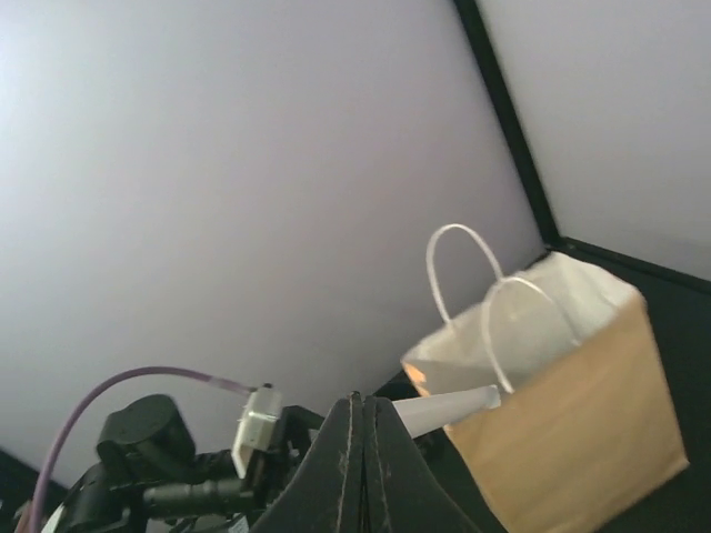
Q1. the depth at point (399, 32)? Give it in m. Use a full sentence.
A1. Point (399, 32) lies at roughly 0.705 m from the camera.

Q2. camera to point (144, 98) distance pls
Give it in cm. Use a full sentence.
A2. The camera is separated from point (144, 98) by 60.5 cm.

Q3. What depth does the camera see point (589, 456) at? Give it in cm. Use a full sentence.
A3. Point (589, 456) is at a depth of 43.2 cm.

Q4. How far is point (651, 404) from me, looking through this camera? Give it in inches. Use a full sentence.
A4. The depth of point (651, 404) is 16.9 in.

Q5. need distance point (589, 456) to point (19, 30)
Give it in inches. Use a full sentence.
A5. The real-world distance between point (589, 456) and point (19, 30) is approximately 32.4 in.

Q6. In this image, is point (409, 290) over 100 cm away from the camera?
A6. no

